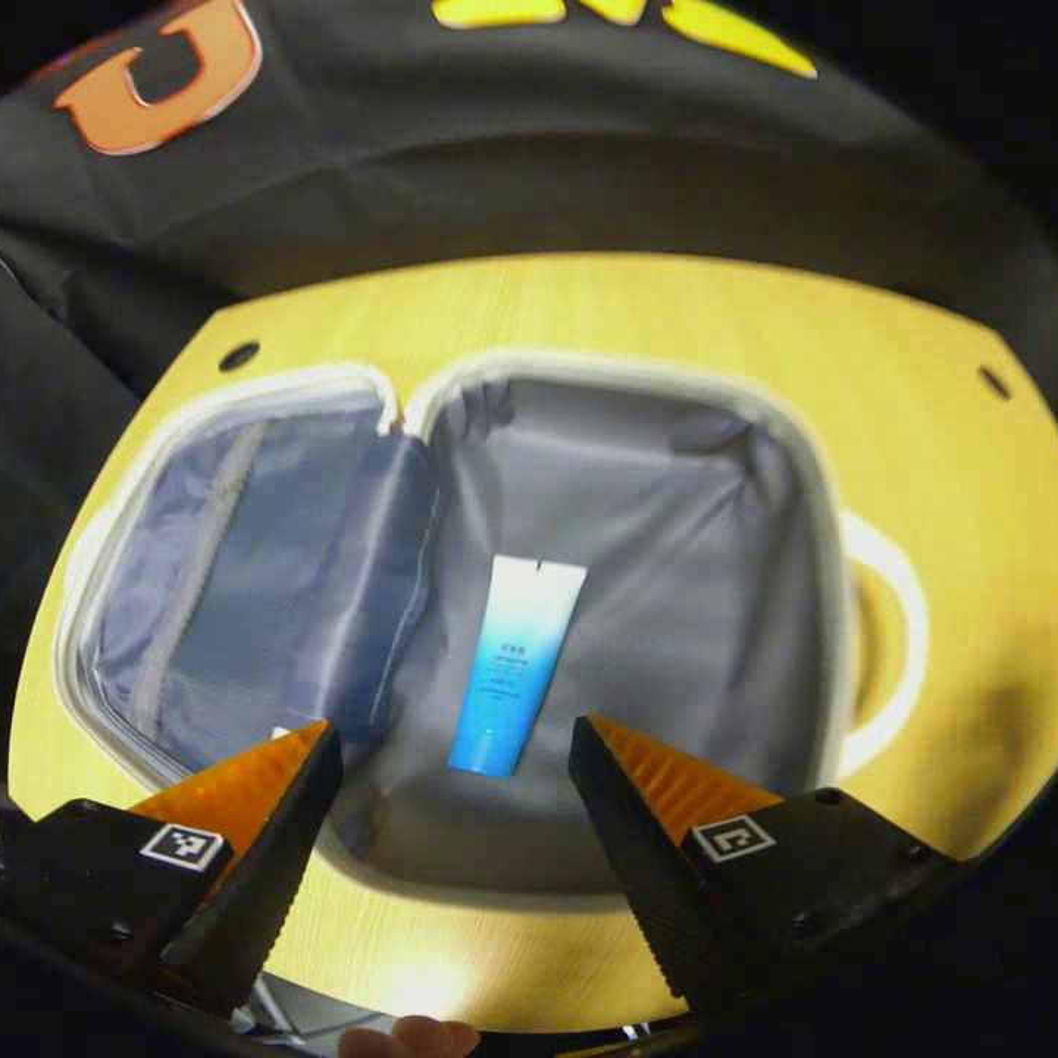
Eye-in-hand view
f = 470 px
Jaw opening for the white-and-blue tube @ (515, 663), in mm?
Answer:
38 millimetres
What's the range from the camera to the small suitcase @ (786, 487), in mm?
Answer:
194 millimetres
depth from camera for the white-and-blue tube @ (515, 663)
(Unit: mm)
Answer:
210 millimetres
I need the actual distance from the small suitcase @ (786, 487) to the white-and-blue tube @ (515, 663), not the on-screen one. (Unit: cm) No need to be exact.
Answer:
17 centimetres
